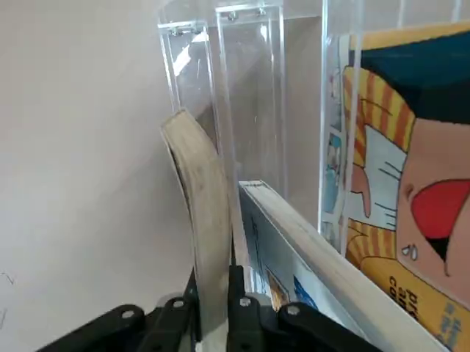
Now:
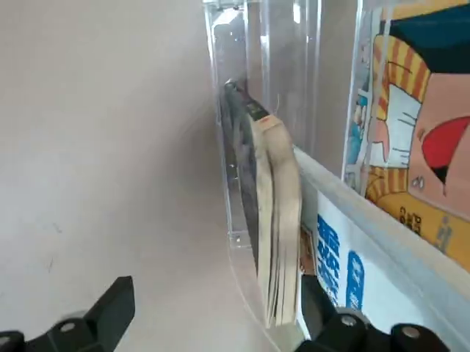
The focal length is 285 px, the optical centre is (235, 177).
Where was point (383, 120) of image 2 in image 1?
[361, 167]
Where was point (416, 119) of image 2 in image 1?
[401, 171]
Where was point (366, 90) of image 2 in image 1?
[339, 129]
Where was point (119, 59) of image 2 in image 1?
[69, 90]
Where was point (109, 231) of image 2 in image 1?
[70, 278]
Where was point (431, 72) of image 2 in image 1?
[416, 117]
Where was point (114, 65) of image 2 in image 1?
[65, 97]
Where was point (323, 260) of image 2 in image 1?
hidden
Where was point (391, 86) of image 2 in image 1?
[367, 127]
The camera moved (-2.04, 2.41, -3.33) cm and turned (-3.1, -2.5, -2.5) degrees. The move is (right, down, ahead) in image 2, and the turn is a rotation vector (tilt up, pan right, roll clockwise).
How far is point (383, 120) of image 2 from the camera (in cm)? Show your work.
In image 1: (361, 167)
Lens distortion: small
Without the rotation = (361, 167) rotated by (3.1, 2.5, 2.5) degrees = (377, 157)
Disparity in y = 157 − 120 = 37 px
Pixels from centre = 157 − 177 = -20 px
Depth = (focal length × move down − pixels from centre × move ahead) / disparity = (285 × 2.41 − (-20) × (-3.33)) / 37 = (686.85 − 66.6) / 37 = 620.25 / 37 = 16.8 cm
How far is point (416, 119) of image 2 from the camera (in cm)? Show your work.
In image 1: (401, 171)
Lens distortion: small
Without the rotation = (401, 171) rotated by (3.1, 2.5, 2.5) degrees = (419, 163)
Disparity in y = 163 − 119 = 44 px
Pixels from centre = 163 − 177 = -14 px
Depth = (focal length × move down − pixels from centre × move ahead) / disparity = (285 × 2.41 − (-14) × (-3.33)) / 44 = (686.85 − 46.62) / 44 = 640.23 / 44 = 14.6 cm
